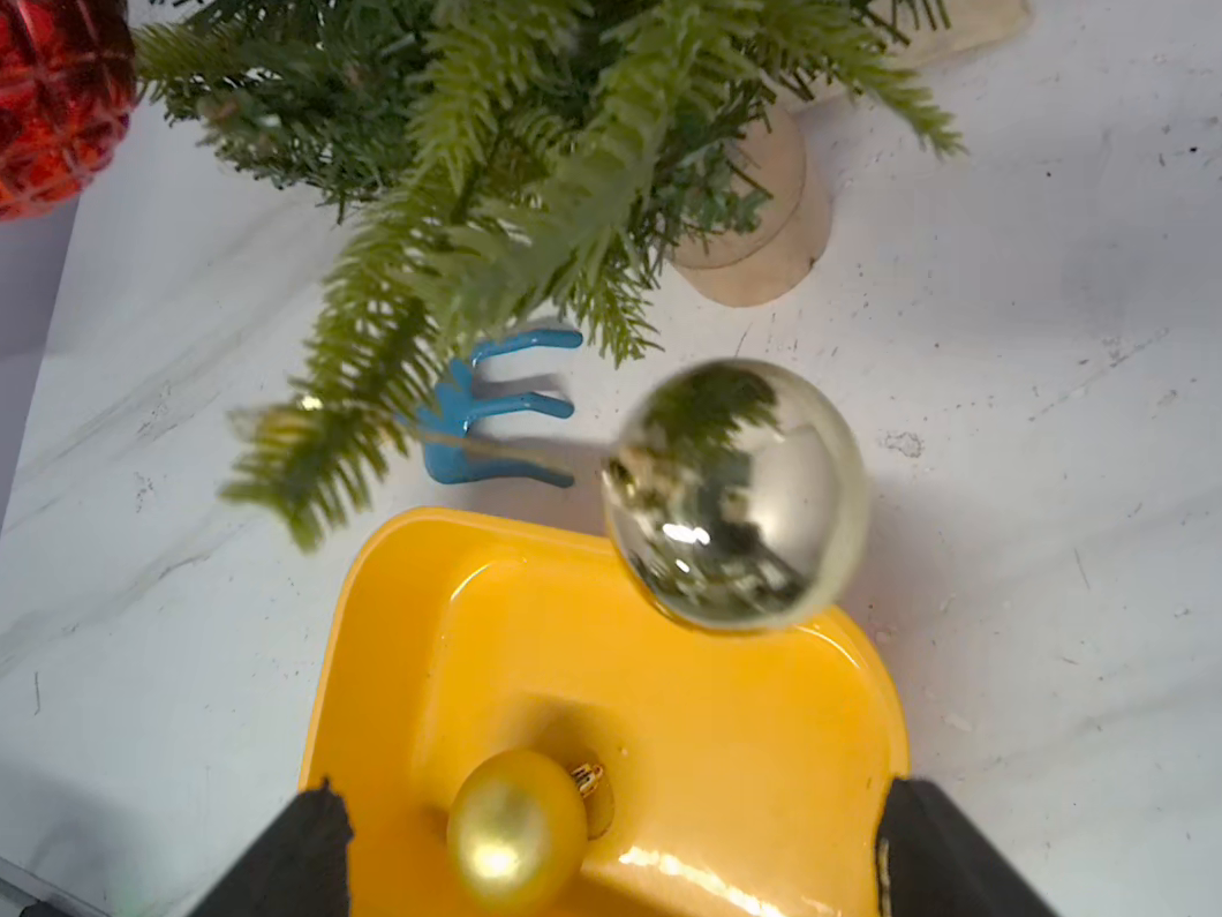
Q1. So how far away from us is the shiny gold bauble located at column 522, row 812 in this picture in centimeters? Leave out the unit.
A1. 32.4

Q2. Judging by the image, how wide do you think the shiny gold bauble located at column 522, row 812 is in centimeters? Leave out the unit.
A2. 5.8

